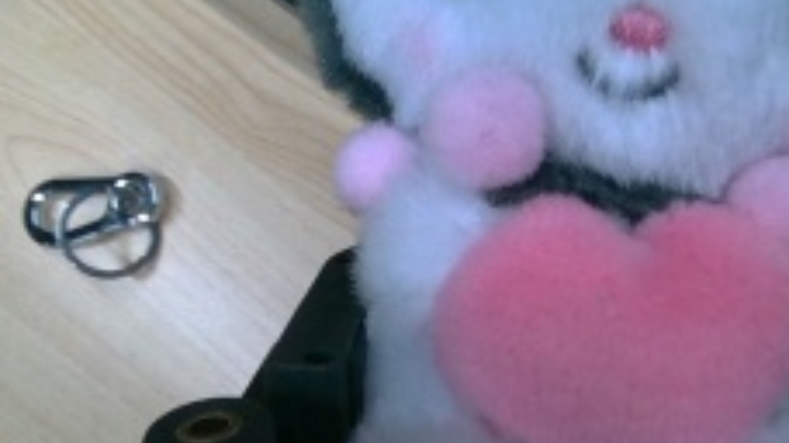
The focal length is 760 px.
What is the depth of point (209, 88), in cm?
25.0
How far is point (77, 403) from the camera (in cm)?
25.2
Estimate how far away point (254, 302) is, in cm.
24.9
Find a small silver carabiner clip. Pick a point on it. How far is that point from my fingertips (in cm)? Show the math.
Where the fingertips would meet: pixel (556, 317), depth ≈ 11.2 cm
Small silver carabiner clip: pixel (129, 195), depth ≈ 24.3 cm
Ahead = object depth − fingertip depth = 24.3 − 11.2 = 13.1 cm
Right of the fingertips ≈ -12.8 cm
Down from the fingertips ≈ -3.2 cm
Straight-line distance = √(ahead² + right² + down²) = √(13.1² + (-12.8)² + (-3.2)²) = 18.6 cm
